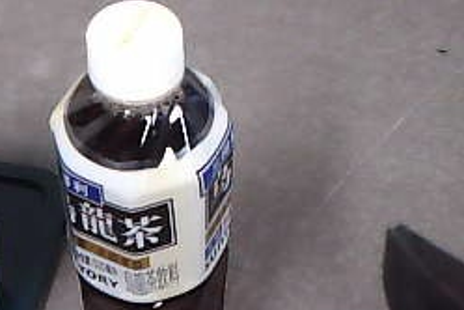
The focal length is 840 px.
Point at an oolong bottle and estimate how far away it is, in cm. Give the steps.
Pixel: (144, 208)
Edge pixels: (68, 218), (232, 192)
Size in the image = √((232 - 68)² + (218 - 192)²) = 166 px
Real size ≈ 5.8 cm
Distance from the camera = focal length · real size / size in the image = 840 · 5.8 / 166 = 29.3 cm
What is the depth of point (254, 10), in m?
0.558
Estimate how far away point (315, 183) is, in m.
0.460
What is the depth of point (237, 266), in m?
0.428
